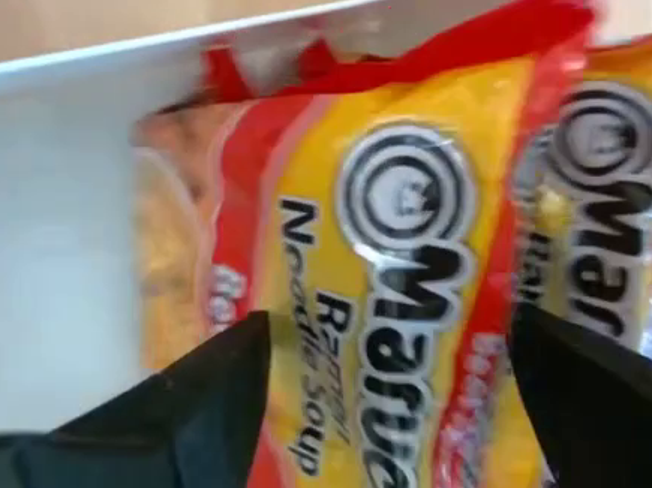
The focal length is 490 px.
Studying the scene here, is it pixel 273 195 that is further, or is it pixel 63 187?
pixel 63 187

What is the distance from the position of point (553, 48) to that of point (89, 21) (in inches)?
4.86

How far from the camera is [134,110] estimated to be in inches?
5.83

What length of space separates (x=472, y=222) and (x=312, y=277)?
0.031 meters

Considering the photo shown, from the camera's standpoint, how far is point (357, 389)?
0.090 m

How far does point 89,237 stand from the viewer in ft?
0.504

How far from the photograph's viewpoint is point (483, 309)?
81 mm

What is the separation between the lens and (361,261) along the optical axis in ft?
0.276

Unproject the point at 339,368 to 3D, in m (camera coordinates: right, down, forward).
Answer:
(0.003, 0.024, 0.092)

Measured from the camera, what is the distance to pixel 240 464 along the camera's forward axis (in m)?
0.083

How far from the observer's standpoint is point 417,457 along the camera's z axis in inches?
3.44

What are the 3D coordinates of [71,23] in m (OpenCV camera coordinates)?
(-0.070, -0.061, 0.137)

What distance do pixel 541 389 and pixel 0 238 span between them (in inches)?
5.92

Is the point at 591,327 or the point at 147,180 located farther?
the point at 147,180

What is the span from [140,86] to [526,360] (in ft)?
0.424

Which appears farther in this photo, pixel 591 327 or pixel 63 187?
pixel 63 187

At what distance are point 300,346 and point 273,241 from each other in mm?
22

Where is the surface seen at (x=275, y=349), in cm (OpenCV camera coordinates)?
(-1.1, 2.3, 10.4)

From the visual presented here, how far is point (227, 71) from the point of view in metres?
0.145

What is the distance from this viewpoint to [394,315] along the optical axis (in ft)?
0.275

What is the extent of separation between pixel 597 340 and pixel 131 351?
144mm
